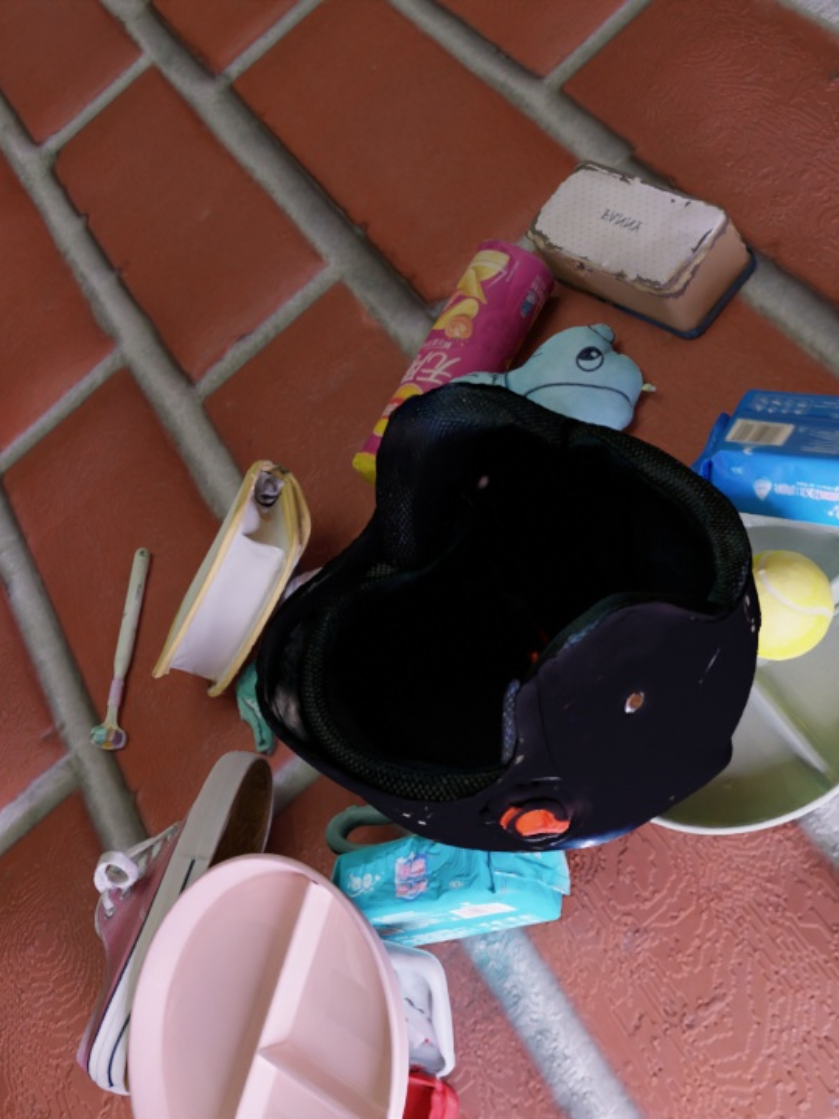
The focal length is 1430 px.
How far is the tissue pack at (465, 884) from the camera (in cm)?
87.6
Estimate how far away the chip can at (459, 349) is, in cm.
111.1
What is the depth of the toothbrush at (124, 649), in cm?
118.8
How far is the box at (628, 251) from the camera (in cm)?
108.7
